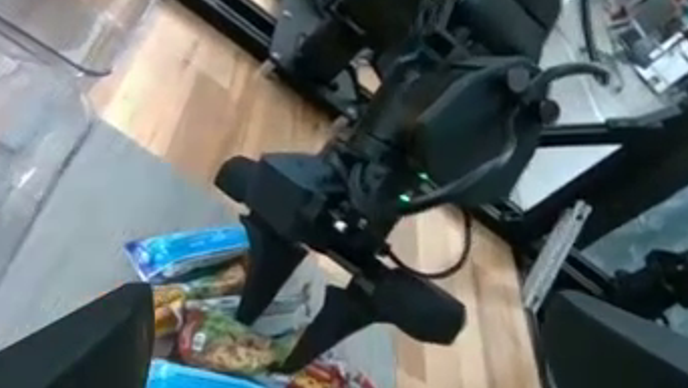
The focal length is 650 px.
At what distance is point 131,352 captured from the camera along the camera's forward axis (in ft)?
0.304

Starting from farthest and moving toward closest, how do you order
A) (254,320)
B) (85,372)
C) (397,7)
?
(397,7), (254,320), (85,372)

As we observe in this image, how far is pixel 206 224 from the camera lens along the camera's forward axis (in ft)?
1.716

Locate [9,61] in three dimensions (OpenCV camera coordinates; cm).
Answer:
(-19.4, -7.7, 36.5)

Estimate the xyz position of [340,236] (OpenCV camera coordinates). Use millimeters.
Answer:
(-2, 25, 383)

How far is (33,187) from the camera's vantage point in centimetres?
42.6

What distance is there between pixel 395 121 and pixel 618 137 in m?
0.493

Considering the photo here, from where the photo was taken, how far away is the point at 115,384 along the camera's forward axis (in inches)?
3.41

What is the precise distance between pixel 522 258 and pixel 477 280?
0.138 metres

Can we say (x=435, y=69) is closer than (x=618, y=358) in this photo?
No

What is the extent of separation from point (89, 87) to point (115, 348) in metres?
0.325

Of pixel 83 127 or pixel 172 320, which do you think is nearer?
pixel 172 320

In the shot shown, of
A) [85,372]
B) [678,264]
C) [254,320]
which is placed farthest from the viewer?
[678,264]

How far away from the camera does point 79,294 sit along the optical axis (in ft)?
1.324

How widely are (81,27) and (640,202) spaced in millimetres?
664

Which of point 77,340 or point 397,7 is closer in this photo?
point 77,340

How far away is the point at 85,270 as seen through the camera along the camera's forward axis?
1.368ft

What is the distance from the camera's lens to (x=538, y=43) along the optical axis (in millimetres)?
408

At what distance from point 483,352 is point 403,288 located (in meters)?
0.362

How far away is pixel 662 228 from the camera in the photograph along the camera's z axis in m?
2.746

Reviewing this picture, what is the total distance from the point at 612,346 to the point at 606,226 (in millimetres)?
815

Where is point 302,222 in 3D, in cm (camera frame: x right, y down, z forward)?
(-2.4, 1.6, 36.8)

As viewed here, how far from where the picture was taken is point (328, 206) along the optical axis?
366 mm
